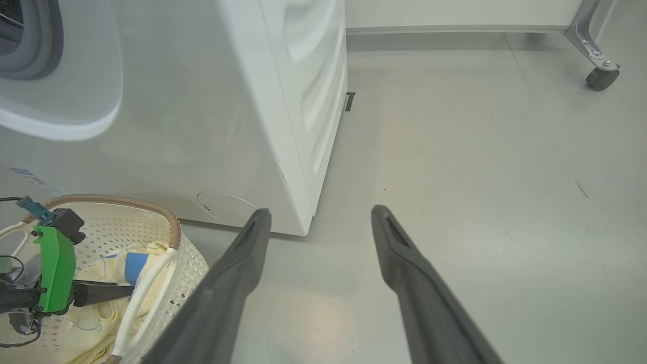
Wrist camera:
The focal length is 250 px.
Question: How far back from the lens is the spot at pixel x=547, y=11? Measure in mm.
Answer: 632 millimetres

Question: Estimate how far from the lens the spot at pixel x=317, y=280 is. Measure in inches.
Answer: 15.4 inches

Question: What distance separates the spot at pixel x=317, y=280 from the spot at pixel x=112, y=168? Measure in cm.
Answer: 33.6 centimetres

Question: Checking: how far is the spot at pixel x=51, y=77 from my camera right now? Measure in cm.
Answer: 25.3 centimetres

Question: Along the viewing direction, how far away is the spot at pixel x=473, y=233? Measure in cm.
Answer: 41.2 centimetres

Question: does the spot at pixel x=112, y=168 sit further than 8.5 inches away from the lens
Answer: yes

